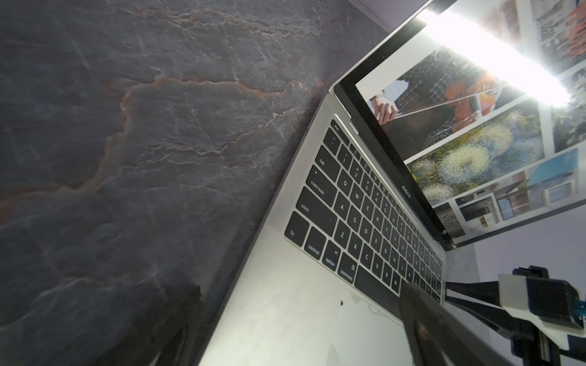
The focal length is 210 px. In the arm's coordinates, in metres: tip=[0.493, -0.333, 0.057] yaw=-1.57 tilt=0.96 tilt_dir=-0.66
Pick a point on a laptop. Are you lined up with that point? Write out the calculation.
Laptop: at (352, 237)
Going straight down, the gripper lands at: (264, 286)
Error right in the image: about 0.084 m
Error up in the image: about 0.024 m
Image right, in the arm's axes = (cos(yaw), sin(yaw)) = (cos(-1.57), sin(-1.57)) = (0.001, -1.000)
Image up, in the arm's axes = (-sin(yaw), cos(yaw)) = (1.000, 0.001)
Move = error right * image right + error up * image up = 0.084 * (0.001, -1.000) + 0.024 * (1.000, 0.001) = (0.024, -0.084) m
Goal = tip + move = (0.493, -0.333) + (0.024, -0.084) = (0.517, -0.417) m
Length of the move = sqrt(0.024^2 + (-0.084)^2) = 0.087 m
Lined up (within 0.02 m)? 0.087 >= 0.02, so no
